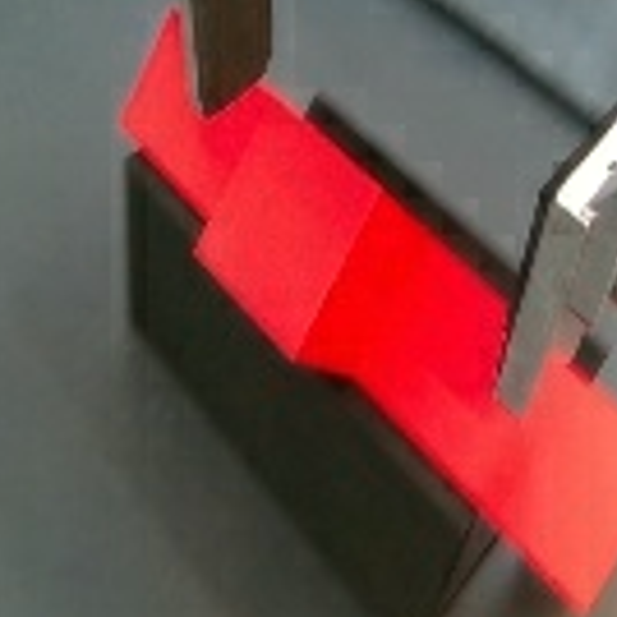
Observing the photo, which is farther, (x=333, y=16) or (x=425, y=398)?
(x=333, y=16)

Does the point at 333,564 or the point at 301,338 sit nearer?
the point at 301,338

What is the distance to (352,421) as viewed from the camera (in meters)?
0.168

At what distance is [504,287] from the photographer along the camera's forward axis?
0.225 metres

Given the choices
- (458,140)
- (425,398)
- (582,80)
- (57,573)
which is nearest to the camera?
(425,398)

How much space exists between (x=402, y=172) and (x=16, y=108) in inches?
6.21

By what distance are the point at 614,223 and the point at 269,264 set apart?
67 mm

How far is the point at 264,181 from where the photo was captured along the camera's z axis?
5.84 inches

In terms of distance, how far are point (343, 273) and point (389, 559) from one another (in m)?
0.063

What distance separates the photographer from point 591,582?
0.476 feet

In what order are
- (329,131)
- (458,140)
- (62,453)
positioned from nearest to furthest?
(62,453)
(329,131)
(458,140)

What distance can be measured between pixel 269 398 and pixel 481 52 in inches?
9.80

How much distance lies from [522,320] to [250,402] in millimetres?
93

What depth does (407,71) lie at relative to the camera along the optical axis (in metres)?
0.359

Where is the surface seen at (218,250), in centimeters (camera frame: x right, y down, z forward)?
(-1.9, -0.9, 15.2)

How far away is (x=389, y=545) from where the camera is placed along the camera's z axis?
0.570 feet

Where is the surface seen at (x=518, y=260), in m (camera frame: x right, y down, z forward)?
(0.084, -0.014, 0.290)

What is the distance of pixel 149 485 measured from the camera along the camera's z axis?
8.04 inches

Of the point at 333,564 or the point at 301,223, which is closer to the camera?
the point at 301,223

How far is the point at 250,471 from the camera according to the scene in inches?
8.27

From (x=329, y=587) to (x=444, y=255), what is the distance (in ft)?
0.254

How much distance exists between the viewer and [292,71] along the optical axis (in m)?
0.341

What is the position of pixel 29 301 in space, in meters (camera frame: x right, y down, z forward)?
(-0.090, -0.002, 0.235)
